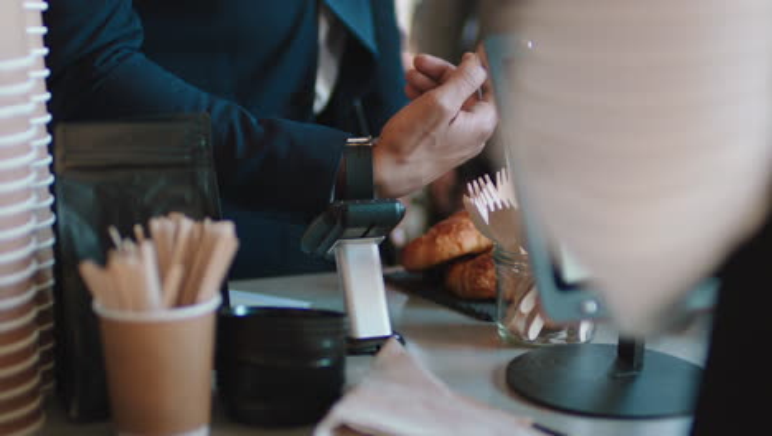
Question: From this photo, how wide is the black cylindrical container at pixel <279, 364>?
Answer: Around 9.1 cm.

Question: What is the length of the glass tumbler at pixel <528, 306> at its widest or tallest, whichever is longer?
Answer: Around 9.6 cm.

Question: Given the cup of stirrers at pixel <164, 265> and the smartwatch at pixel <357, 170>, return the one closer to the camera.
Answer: The cup of stirrers.

